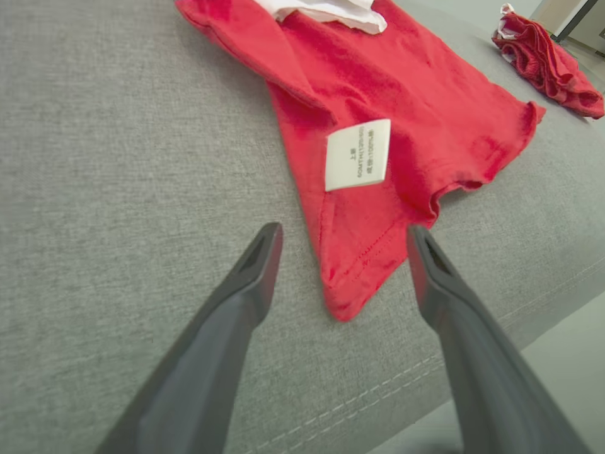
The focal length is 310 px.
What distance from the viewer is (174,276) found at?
0.394ft

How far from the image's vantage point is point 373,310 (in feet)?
0.47

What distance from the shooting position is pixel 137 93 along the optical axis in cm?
14.8

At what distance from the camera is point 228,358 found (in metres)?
0.07

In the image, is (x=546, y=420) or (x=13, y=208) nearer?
(x=546, y=420)

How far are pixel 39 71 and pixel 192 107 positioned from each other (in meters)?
0.06

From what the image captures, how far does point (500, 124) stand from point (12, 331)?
0.31 meters

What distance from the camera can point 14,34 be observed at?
145mm

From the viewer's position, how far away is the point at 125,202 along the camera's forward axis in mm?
124

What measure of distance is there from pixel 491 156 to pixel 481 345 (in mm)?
197

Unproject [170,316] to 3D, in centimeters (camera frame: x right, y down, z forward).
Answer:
(-4.7, 3.2, 11.5)

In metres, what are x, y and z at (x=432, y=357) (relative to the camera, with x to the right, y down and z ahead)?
(0.062, 0.063, 0.143)

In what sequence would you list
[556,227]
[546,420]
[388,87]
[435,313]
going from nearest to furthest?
1. [546,420]
2. [435,313]
3. [388,87]
4. [556,227]

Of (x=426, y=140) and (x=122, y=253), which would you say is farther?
(x=426, y=140)

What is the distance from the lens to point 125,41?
0.535ft

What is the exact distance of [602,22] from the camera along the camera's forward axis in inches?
117.02

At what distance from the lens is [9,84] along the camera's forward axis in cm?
13.1

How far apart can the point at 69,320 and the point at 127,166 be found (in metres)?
0.06

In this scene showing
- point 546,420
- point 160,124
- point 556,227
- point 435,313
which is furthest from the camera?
point 556,227

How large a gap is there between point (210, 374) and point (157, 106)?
0.13 m

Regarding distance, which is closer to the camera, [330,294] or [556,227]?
[330,294]

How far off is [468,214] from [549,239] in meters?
0.09

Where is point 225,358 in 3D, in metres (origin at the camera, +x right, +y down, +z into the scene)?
(-0.017, 0.029, 0.070)
